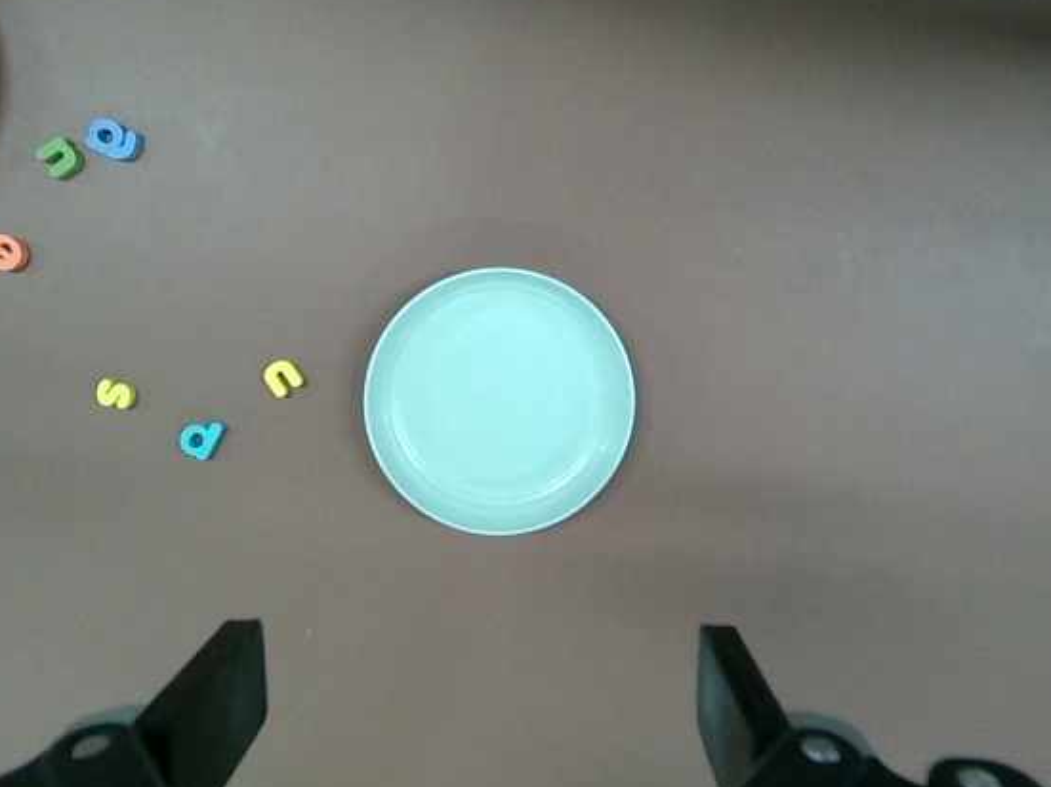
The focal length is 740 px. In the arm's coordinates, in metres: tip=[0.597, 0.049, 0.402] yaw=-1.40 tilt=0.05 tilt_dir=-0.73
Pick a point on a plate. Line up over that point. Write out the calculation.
Plate: pixel (500, 378)
Where the gripper would land: (498, 405)
Gap right in the picture ≈ 0.003 m
Gap up in the picture ≈ 0.021 m
Picture right, in the arm's axes = (cos(yaw), sin(yaw)) = (cos(-1.40), sin(-1.40)) = (0.170, -0.985)
Picture up, in the arm's axes = (-sin(yaw), cos(yaw)) = (0.985, 0.170)
Move = gap right × picture right + gap up × picture up = 0.003 × (0.170, -0.985) + 0.021 × (0.985, 0.170) = (0.021, 0.001) m
Target = tip + move = (0.597, 0.049) + (0.021, 0.001) = (0.618, 0.050) m
Distance to move = √(0.021² + 0.001²) = 0.021 m
Lined up to begin with (within 0.02 m)? 0.021 ≥ 0.02, so no
